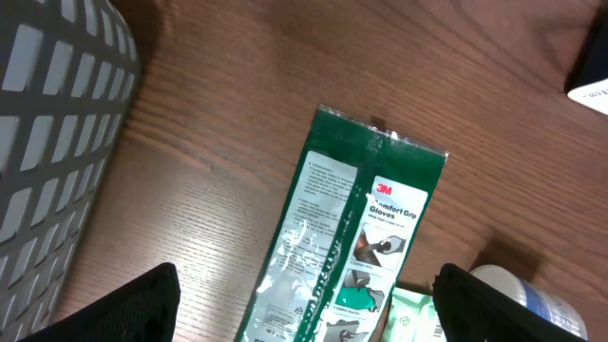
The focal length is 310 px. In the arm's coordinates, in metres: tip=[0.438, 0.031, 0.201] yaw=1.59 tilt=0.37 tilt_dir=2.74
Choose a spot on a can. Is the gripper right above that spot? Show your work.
Can: pixel (545, 304)
Where the gripper would land: (272, 180)
Error right in the image ≈ 0.251 m
Error up in the image ≈ -0.112 m
Image right, in the arm's axes = (cos(yaw), sin(yaw)) = (cos(1.59), sin(1.59)) = (-0.019, 1.000)
Image up, in the arm's axes = (-sin(yaw), cos(yaw)) = (-1.000, -0.019)
Move = error right × image right + error up × image up = 0.251 × (-0.019, 1.000) + (-0.112) × (-1.000, -0.019) = (0.107, 0.253) m
Target = tip + move = (0.438, 0.031) + (0.107, 0.253) = (0.545, 0.284) m
Distance to move = √(0.107² + 0.253²) = 0.275 m
Lined up (within 0.02 m)? 0.275 ≥ 0.02, so no
